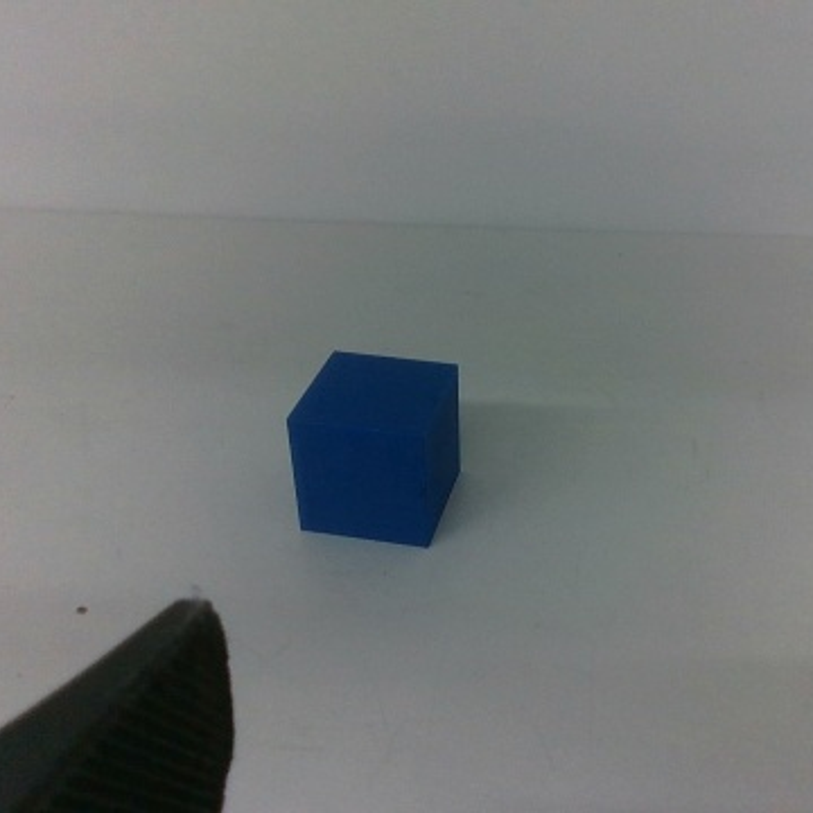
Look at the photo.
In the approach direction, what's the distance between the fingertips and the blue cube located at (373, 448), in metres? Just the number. 0.228
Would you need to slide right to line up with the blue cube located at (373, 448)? No.
